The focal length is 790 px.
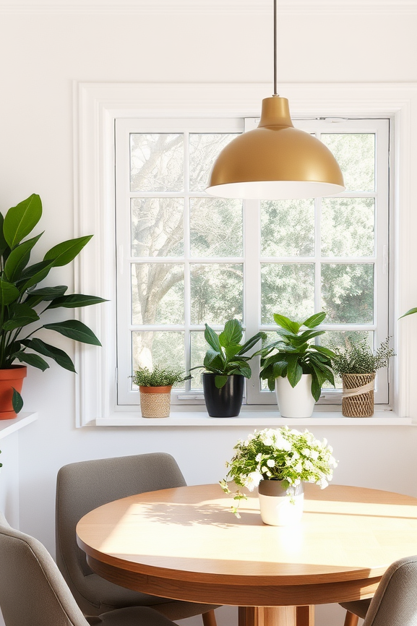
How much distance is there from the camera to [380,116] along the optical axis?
11.6ft

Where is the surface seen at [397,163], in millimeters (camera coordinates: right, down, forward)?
(828, -653, 3470)

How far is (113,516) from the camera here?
2.52 meters

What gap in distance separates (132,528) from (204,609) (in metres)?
0.57

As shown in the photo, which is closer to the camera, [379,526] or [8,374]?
[379,526]

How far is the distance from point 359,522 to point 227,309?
1.43 meters

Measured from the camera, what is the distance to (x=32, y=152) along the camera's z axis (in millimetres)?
3476

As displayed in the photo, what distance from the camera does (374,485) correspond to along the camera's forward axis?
11.0 feet

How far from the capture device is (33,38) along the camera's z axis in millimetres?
3473

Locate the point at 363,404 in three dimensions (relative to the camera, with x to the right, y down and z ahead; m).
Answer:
(0.66, 0.39, 3.33)

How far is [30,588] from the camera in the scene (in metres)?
2.02

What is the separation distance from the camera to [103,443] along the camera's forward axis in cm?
345

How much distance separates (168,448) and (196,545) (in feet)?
4.10

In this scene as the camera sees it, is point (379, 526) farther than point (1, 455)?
No

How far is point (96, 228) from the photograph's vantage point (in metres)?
3.44

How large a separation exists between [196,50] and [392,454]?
1908mm

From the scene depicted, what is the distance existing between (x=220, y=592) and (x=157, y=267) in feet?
6.34

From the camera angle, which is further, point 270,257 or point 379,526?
point 270,257

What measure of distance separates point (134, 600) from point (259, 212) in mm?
1752

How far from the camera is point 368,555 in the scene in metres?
2.06

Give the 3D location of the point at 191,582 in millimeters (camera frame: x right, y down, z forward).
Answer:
(-44, 683, 1985)
